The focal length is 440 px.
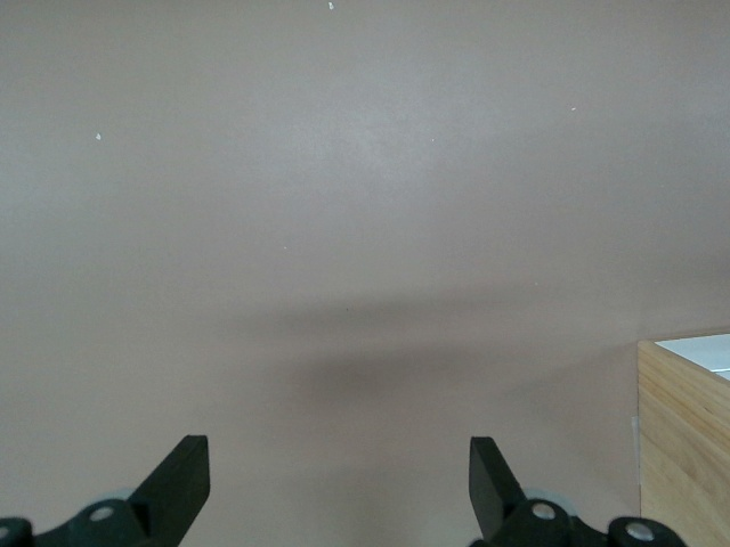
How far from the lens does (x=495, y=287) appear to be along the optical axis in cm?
54.5

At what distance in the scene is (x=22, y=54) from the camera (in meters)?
0.514

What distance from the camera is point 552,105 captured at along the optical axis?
1.667 ft

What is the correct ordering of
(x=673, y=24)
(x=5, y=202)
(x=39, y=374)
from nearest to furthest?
(x=673, y=24)
(x=5, y=202)
(x=39, y=374)

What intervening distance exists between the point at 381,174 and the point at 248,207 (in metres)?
0.167

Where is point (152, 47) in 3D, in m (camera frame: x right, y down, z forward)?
(-0.251, -0.269, 0.509)

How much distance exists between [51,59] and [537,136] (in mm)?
576

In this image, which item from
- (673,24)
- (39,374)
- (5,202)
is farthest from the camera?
(39,374)

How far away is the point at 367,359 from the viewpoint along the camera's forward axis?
1.855ft

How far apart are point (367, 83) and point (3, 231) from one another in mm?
488

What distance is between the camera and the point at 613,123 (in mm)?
509

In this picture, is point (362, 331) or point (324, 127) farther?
point (362, 331)

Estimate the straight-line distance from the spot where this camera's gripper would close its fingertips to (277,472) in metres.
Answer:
0.488

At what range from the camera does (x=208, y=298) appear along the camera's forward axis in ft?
1.830

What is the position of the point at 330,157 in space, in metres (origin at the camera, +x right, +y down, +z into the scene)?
(-0.046, -0.144, 0.525)

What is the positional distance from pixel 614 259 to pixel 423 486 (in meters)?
0.382

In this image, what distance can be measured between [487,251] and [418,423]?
240mm

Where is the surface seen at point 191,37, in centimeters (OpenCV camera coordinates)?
(-20.5, -27.9, 50.6)

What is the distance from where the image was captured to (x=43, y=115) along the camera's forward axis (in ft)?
1.721

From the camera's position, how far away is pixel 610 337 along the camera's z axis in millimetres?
553

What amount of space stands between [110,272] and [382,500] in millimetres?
466

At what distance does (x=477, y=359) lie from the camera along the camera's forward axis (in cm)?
56.2

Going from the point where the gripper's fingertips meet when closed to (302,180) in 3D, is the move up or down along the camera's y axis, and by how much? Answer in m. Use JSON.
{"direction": "up", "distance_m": 0.180}

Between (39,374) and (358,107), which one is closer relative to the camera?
(358,107)

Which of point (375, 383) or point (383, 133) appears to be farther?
point (375, 383)

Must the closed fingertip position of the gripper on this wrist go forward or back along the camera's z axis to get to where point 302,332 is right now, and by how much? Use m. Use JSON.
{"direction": "forward", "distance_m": 0.398}

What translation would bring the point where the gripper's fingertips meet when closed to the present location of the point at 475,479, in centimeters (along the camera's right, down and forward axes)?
(4.4, 0.1, -2.5)
